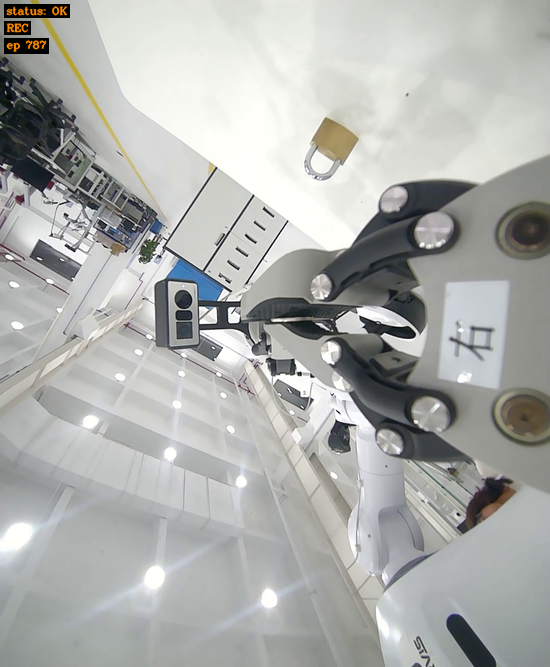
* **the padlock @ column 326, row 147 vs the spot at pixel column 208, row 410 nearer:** The padlock @ column 326, row 147
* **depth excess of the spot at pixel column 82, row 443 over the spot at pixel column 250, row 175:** 2.66 meters
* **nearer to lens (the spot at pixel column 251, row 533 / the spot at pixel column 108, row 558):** The spot at pixel column 108, row 558
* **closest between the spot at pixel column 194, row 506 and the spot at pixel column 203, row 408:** The spot at pixel column 194, row 506
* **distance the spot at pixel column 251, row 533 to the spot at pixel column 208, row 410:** 2.60 meters
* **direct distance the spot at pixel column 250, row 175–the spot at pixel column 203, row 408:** 5.53 meters
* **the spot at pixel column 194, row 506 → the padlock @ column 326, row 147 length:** 4.12 meters
